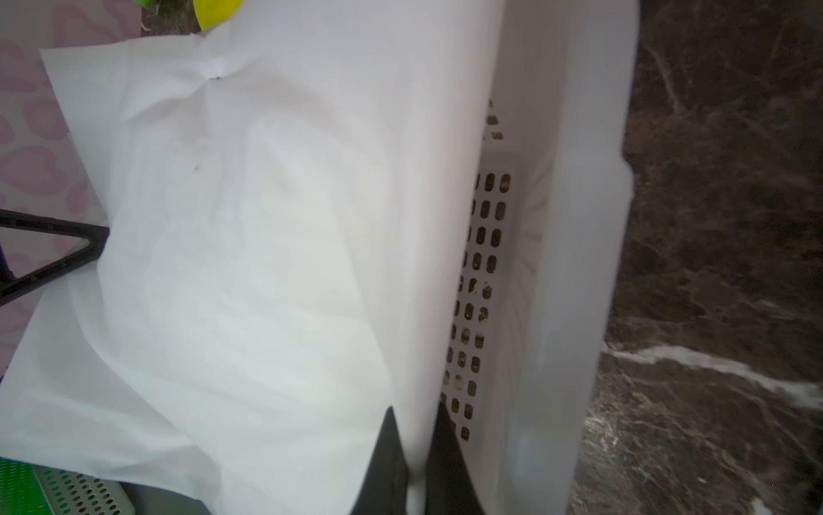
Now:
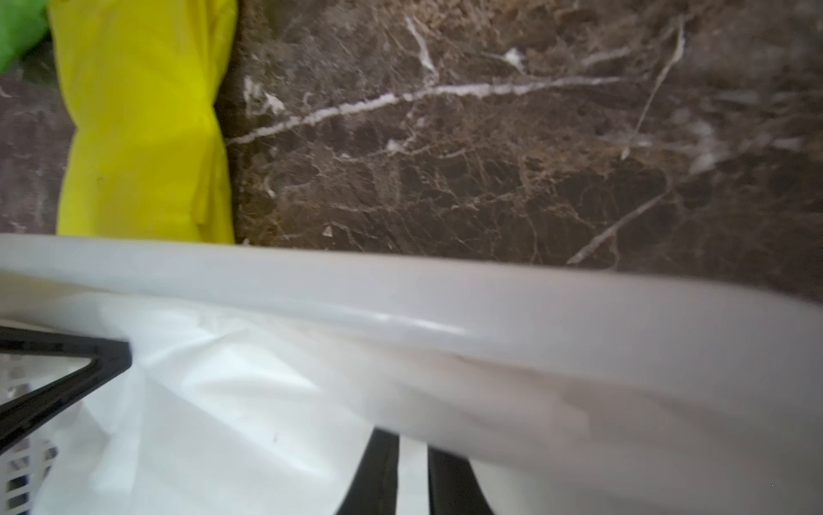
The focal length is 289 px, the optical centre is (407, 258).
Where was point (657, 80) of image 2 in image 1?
out of view
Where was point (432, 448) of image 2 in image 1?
moved
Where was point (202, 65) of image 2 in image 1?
out of view
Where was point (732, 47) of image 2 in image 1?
out of view
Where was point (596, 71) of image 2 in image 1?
out of view
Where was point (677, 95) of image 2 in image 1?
out of view
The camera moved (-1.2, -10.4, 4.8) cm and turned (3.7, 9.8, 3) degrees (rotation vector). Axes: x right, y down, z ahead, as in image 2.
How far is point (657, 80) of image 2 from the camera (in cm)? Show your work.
Same point in image 1: out of view, so can't triangulate
Depth ≈ 12.0 cm
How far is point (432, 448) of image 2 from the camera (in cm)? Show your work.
Same point in image 1: it moved, so can't triangulate
Depth ≈ 7.7 cm
